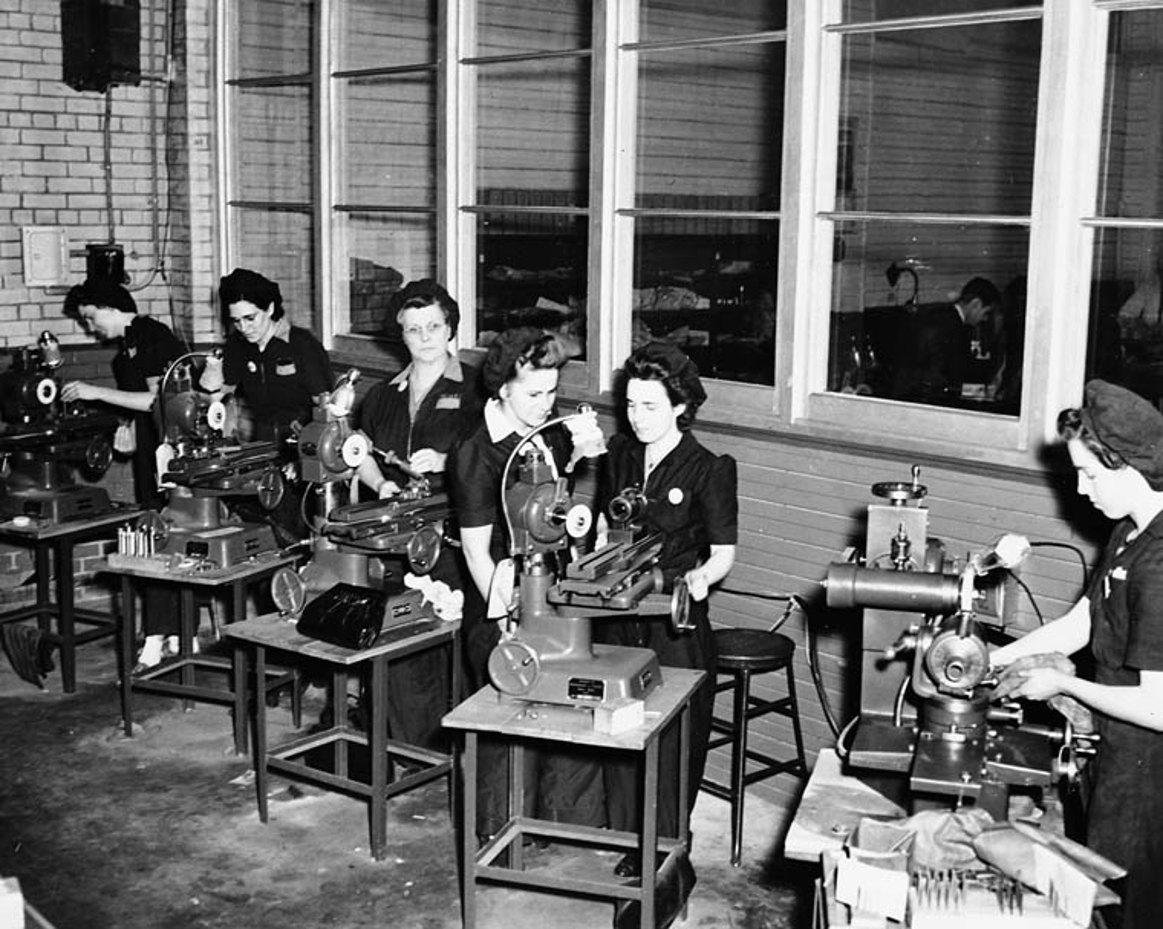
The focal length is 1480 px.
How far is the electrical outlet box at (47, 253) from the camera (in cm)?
731.2
